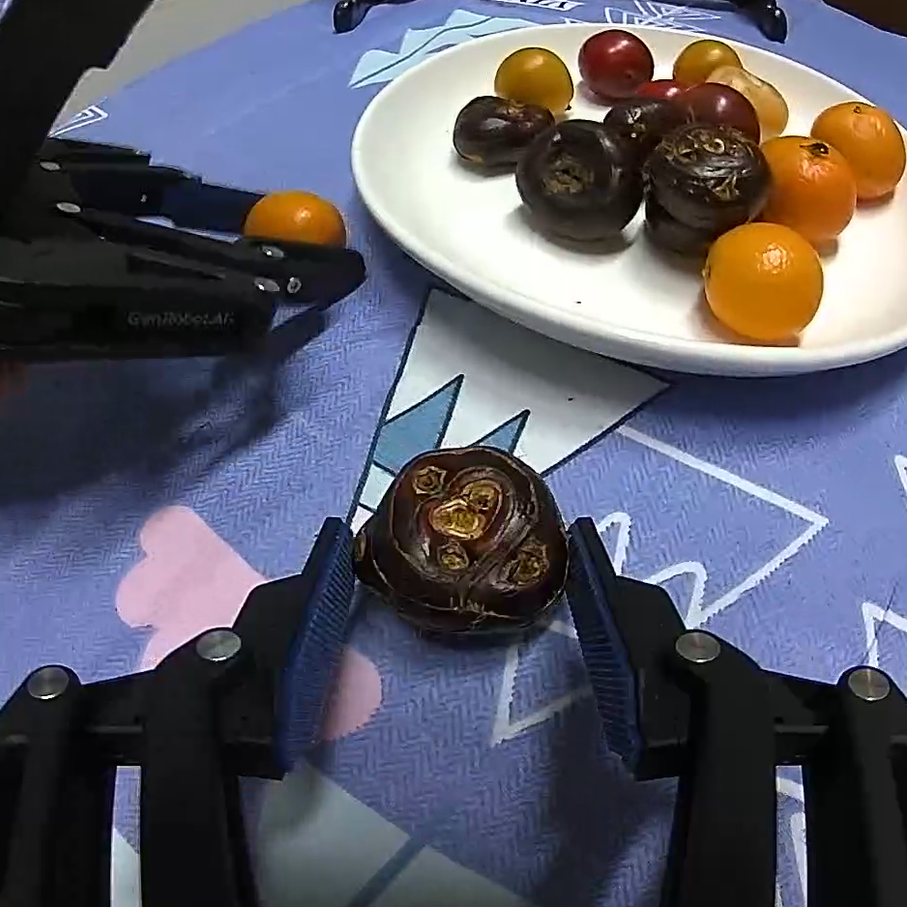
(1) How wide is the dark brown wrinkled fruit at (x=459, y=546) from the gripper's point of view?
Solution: The real-world width of the dark brown wrinkled fruit at (x=459, y=546) is close to 4.0 cm.
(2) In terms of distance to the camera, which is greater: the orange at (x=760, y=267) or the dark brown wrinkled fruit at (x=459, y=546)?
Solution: Between the orange at (x=760, y=267) and the dark brown wrinkled fruit at (x=459, y=546), the one lying at greater depth is the orange.
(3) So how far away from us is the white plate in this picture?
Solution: The white plate sits 17.4 cm from the camera.
